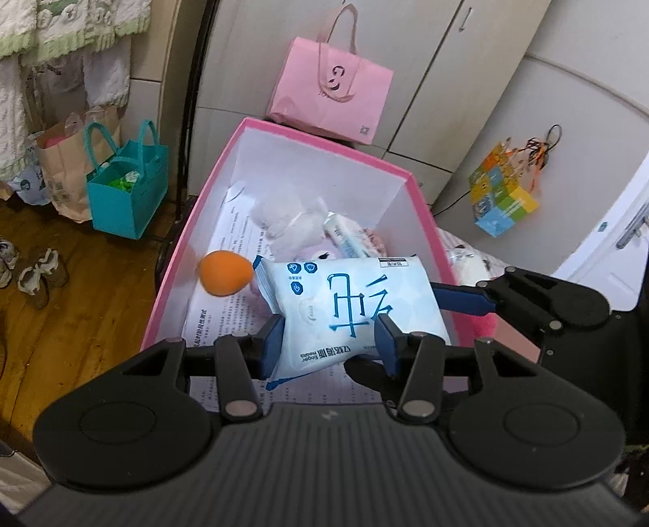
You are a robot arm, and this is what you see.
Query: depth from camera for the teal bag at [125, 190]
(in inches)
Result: The depth is 26.5in.
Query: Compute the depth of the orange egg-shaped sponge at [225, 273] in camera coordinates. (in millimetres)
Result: About 246mm.
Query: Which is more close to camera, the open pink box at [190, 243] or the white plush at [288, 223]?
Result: The open pink box, it seems.
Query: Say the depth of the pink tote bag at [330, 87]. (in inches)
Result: Close to 30.3in.
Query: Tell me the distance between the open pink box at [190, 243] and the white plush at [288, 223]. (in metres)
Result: approx 0.144m
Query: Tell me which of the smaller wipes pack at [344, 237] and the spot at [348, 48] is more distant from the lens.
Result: I think the spot at [348, 48].
